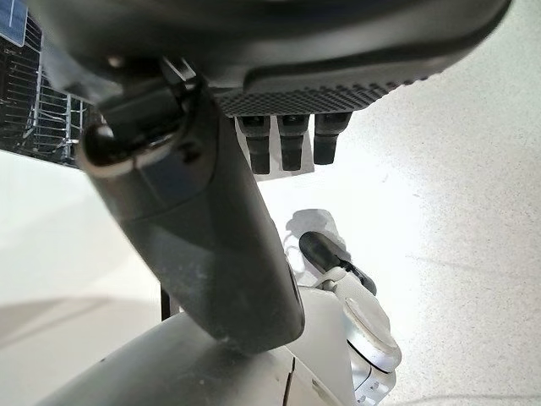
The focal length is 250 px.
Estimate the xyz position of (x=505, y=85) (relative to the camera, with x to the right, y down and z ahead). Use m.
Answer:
(0.522, -0.279, 0.558)

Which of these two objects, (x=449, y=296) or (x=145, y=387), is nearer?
(x=145, y=387)

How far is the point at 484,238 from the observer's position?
54.8 cm

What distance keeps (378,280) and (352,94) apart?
2.003 feet

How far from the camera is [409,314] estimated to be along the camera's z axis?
57.8 cm

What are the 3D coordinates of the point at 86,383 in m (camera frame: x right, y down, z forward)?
(-0.056, 0.053, 0.078)

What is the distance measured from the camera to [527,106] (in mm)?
543

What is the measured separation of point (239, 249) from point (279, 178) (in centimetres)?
63.0

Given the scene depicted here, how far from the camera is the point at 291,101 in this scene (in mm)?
79

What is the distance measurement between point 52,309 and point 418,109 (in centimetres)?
82.4

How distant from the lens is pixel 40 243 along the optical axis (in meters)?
0.402

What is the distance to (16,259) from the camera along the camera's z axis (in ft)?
1.198

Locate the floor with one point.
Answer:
[456,194]

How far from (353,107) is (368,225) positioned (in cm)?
57.1

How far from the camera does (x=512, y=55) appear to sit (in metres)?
0.558

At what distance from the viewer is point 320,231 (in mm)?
645

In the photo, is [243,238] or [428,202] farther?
[428,202]

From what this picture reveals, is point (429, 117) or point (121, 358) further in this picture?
point (429, 117)
